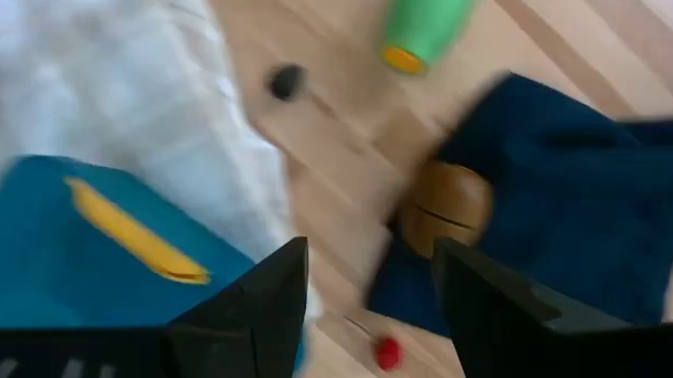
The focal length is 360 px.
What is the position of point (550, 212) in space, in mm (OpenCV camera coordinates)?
(153, 17, 252)

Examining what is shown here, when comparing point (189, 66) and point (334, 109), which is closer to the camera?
point (189, 66)

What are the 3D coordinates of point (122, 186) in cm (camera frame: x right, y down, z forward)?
(-13.0, -0.2, 21.8)

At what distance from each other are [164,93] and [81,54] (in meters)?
0.060

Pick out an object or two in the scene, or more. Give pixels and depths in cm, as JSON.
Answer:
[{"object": "brown round fruit", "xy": [447, 207], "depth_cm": 22.6}, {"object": "dark berry", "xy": [284, 81], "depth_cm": 24.6}]

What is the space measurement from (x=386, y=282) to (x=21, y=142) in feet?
0.900

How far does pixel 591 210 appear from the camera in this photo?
252 mm

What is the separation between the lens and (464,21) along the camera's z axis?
0.230 meters

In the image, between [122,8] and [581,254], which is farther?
[581,254]

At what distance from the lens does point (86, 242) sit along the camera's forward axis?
0.255 m

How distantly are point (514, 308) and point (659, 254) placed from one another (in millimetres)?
291

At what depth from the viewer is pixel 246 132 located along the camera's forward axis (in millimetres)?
246

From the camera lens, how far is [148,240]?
0.216 metres

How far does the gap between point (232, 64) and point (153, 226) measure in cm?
12.6

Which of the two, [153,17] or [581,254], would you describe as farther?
[581,254]

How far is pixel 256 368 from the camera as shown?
0.062 metres

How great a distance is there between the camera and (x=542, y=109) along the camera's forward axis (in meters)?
0.234

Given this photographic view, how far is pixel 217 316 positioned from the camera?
6.1cm
